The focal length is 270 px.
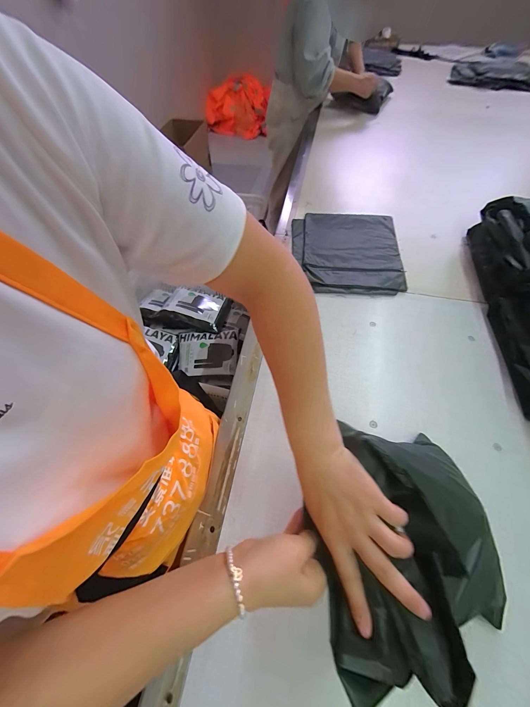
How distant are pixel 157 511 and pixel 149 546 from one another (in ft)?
0.15

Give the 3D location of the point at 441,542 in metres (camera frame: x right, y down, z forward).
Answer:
(0.170, 0.181, 0.260)

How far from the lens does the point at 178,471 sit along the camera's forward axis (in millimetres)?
354

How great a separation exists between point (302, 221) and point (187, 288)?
0.70 m

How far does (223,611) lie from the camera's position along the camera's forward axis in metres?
0.22

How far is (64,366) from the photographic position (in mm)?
167

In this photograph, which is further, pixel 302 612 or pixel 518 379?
pixel 518 379

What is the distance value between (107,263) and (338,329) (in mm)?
518

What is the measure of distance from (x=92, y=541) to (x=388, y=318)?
64.0cm

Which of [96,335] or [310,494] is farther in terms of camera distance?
[310,494]

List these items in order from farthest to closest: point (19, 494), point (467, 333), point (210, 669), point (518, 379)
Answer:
1. point (467, 333)
2. point (518, 379)
3. point (210, 669)
4. point (19, 494)

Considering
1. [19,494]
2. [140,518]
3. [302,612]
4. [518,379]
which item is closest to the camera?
[19,494]

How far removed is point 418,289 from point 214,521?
27.51 inches

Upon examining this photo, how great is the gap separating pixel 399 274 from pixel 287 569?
705 mm

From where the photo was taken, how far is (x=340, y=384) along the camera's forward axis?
0.56 metres

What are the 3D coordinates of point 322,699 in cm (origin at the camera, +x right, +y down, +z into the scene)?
(7.2, 43.4, 34.0)

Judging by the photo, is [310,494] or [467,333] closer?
[310,494]

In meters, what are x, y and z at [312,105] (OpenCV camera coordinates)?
(0.211, -1.106, 1.208)

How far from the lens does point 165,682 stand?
0.34 meters

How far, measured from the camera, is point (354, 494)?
0.857 feet

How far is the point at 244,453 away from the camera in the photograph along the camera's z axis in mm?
494

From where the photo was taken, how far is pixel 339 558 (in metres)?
0.26

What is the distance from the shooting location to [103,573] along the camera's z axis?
0.30 m
